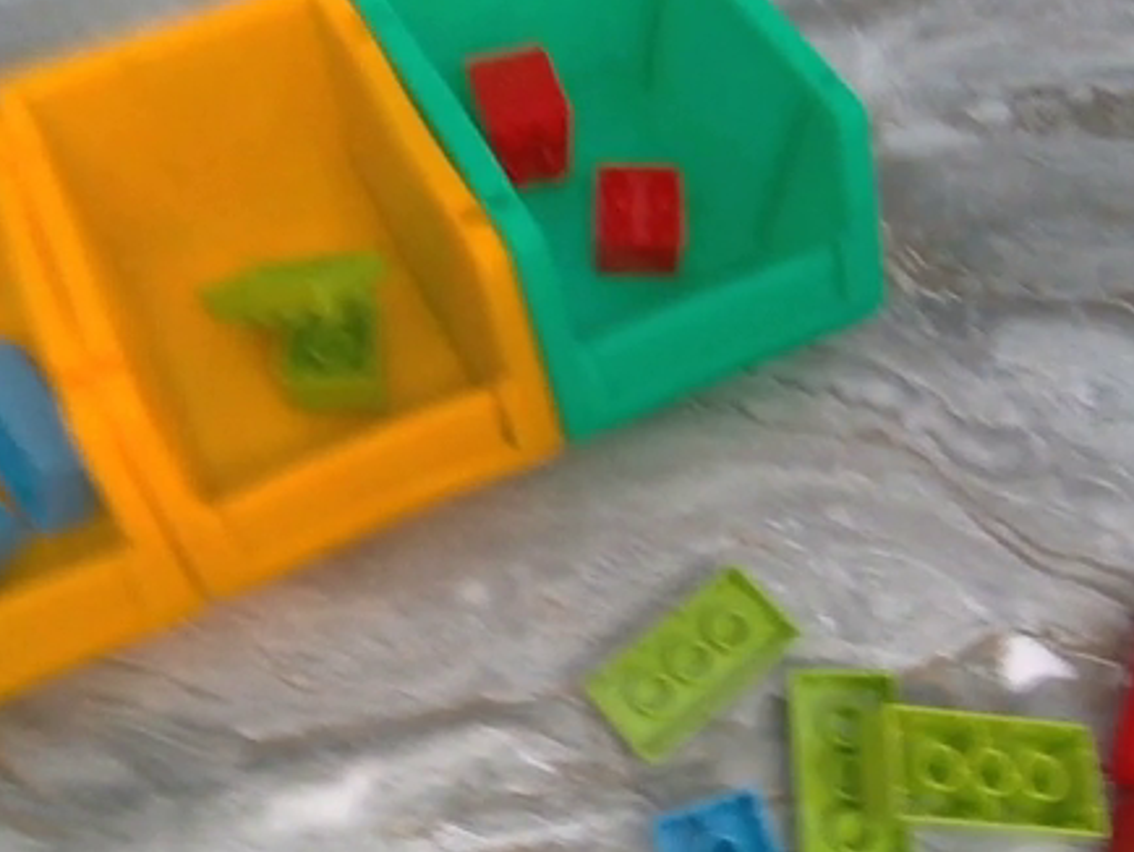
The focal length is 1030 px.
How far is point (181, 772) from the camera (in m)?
0.32
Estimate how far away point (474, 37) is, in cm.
38.4
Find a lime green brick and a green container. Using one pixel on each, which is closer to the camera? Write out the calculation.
Lime green brick: pixel (853, 835), depth: about 29.5 cm
Green container: pixel (683, 71), depth: about 38.2 cm
Compare the depths: 29.5 < 38.2
Answer: lime green brick
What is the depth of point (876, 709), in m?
0.30
